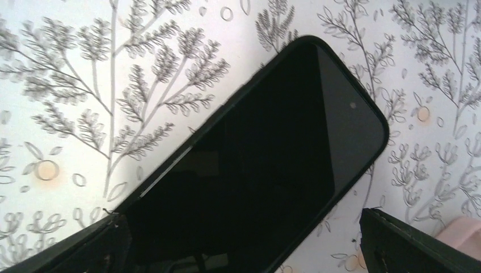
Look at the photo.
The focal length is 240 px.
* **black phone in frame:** Yes.
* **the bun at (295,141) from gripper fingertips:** No bun in this image.
